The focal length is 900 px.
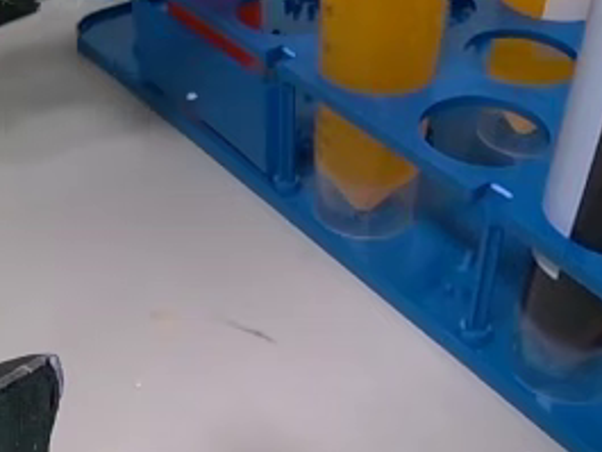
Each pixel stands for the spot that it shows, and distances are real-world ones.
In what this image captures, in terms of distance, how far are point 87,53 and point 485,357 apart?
182mm

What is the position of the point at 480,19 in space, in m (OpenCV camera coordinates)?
(0.047, -0.054, 0.243)

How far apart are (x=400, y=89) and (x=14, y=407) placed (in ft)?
0.48

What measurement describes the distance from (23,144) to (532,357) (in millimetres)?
163

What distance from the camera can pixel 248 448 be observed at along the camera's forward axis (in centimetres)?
18.3

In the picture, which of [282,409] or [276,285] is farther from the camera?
[276,285]

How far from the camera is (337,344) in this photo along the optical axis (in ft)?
0.69

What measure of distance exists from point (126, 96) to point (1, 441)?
0.23m

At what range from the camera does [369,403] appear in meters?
0.20

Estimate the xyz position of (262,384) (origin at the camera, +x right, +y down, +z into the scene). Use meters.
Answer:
(-0.009, 0.036, 0.198)

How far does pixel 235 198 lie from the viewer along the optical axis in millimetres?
255

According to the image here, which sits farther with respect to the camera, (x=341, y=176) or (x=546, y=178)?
(x=341, y=176)

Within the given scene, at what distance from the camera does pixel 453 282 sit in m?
0.22

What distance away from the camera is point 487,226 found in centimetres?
18.7

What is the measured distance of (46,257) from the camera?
0.23m

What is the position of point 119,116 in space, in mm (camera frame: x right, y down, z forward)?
(-57, -34, 286)

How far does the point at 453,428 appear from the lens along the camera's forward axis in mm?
191

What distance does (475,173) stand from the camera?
18.8 centimetres

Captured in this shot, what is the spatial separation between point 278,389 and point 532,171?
7.2 cm

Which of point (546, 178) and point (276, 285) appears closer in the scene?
point (546, 178)

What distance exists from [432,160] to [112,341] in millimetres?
84
